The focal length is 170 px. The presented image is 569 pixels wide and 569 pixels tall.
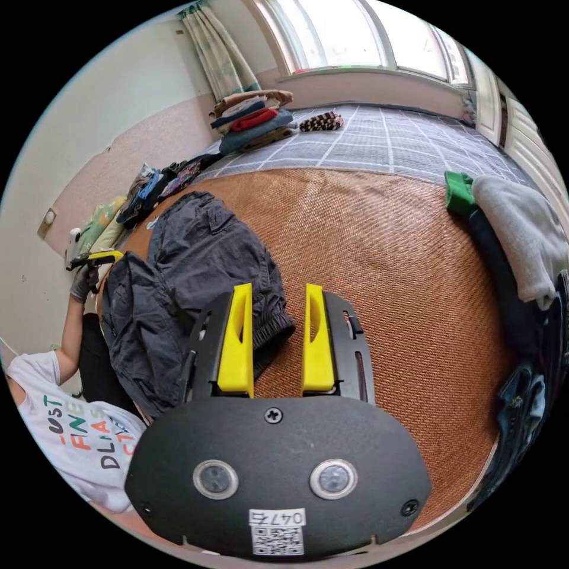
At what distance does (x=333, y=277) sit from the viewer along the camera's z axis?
283 millimetres

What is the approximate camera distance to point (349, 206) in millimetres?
357

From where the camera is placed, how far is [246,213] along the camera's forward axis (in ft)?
1.451

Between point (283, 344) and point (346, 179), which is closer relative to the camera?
point (283, 344)

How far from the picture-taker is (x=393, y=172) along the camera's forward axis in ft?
1.271

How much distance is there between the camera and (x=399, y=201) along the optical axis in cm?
32.8

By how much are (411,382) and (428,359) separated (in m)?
0.043

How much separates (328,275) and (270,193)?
34.6 cm

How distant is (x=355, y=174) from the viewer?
41.7 cm

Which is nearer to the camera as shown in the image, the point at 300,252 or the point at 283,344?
the point at 283,344

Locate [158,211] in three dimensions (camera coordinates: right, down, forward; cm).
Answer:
(-76.1, -45.8, 74.4)

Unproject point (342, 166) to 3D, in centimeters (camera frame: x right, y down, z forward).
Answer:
(18.4, -41.5, 45.7)

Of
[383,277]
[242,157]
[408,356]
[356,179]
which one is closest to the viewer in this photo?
[408,356]

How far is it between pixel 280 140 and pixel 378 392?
1173 millimetres

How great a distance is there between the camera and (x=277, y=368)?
0.770 ft

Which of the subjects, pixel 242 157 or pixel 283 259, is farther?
pixel 242 157

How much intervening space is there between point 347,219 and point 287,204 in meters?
0.169

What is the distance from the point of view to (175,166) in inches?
41.58

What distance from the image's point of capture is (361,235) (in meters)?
0.310

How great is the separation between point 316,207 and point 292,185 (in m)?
0.152

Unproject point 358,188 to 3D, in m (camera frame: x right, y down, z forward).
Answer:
(0.193, -0.273, 0.380)

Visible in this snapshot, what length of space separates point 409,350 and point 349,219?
0.287 metres

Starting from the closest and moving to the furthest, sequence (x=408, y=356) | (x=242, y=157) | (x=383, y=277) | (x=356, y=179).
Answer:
1. (x=408, y=356)
2. (x=383, y=277)
3. (x=356, y=179)
4. (x=242, y=157)
